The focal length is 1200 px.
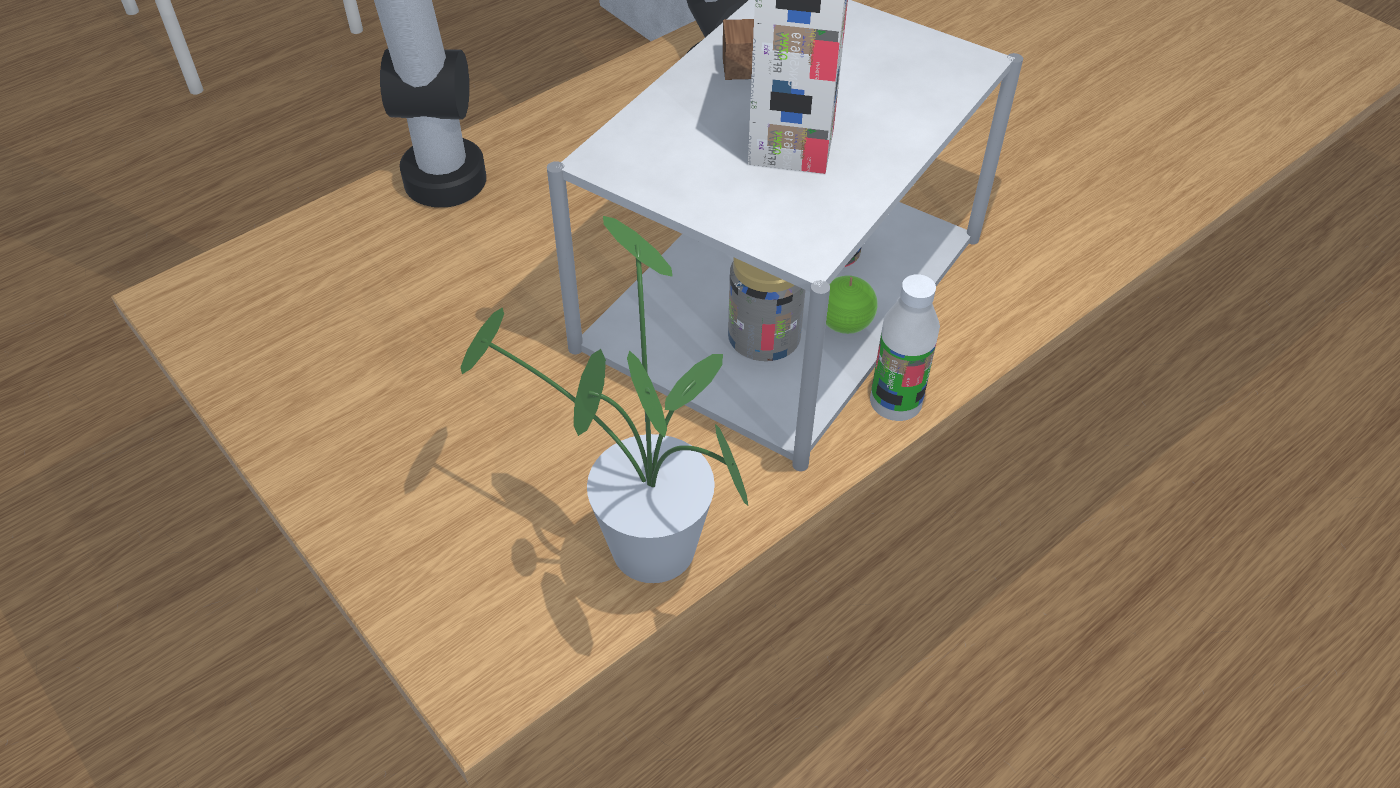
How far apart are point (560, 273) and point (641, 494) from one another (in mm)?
262

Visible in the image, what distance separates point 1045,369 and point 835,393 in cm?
100.8

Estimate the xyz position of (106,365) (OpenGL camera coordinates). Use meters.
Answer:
(-1.027, 0.049, -2.081)

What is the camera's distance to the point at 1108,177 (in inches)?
55.91

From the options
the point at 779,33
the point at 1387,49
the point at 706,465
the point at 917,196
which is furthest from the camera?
the point at 1387,49

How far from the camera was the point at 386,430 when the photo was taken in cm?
117.0

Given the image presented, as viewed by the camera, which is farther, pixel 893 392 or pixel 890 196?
pixel 893 392

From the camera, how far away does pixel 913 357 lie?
3.639 ft

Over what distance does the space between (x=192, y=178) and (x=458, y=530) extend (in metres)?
1.627

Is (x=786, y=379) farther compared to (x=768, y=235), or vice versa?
(x=786, y=379)

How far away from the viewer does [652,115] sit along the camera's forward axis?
1107 mm

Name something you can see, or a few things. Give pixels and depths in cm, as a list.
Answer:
- block [738,48]: 111.7 cm
- bottle [906,351]: 110.4 cm

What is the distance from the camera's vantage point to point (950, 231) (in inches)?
52.85

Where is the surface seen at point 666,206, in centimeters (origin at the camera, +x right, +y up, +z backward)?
(-2.9, 16.0, -102.6)

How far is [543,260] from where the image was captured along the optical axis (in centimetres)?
132.5

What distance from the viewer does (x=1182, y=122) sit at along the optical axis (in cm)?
148.8

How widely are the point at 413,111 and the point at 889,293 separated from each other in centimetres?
54.6

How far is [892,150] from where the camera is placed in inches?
42.34
